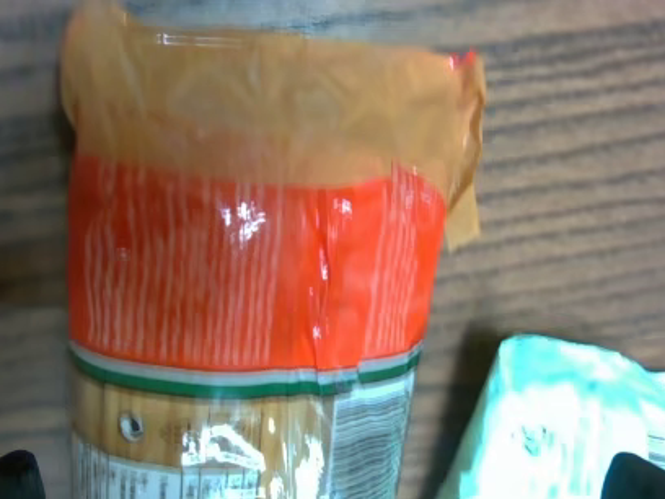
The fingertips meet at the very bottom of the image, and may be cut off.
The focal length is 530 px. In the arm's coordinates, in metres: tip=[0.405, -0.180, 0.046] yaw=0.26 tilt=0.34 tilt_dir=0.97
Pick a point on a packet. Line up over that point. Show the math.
Packet: pixel (277, 154)
Going straight down, the gripper lands at: (288, 433)
Error right in the picture ~ -0.001 m
Error up in the picture ~ 0.057 m
Picture right, in the arm's axes = (cos(yaw), sin(yaw)) = (cos(0.26), sin(0.26)) = (0.966, 0.257)
Picture up, in the arm's axes = (-sin(yaw), cos(yaw)) = (-0.257, 0.966)
Move = error right * picture right + error up * picture up = -0.001 * (0.966, 0.257) + 0.057 * (-0.257, 0.966) = (-0.016, 0.055) m
Target = tip + move = (0.405, -0.180) + (-0.016, 0.055) = (0.389, -0.125) m
Length of the move = sqrt((-0.016)**2 + 0.055**2) = 0.057 m
Lined up already (within 0.02 m)? 0.057 >= 0.02, so no
